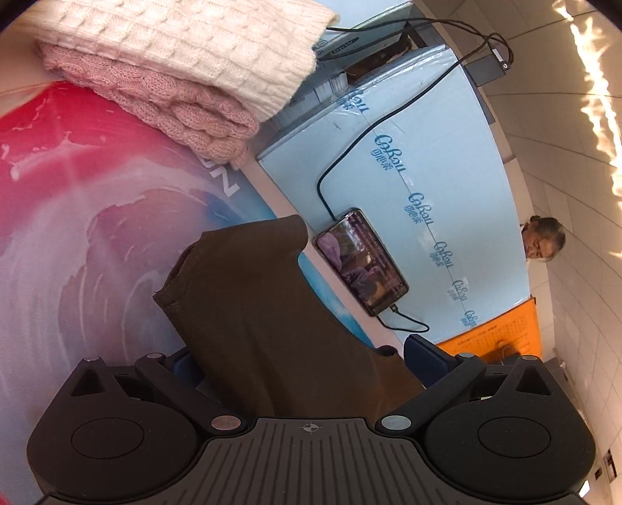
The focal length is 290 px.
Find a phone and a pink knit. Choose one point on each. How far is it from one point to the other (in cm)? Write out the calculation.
Phone: at (350, 246), depth ≈ 37.5 cm
Pink knit: at (199, 116), depth ≈ 19.7 cm
Offset in the image plane ≈ 16.8 cm
Depth offset = 37.5 − 19.7 = 17.8 cm
Distance = √(offset in the image plane² + depth offset²) = √(16.8² + 17.8²) = 24.5 cm
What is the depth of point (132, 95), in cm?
14.9
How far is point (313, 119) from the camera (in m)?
0.300
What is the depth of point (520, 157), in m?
3.043
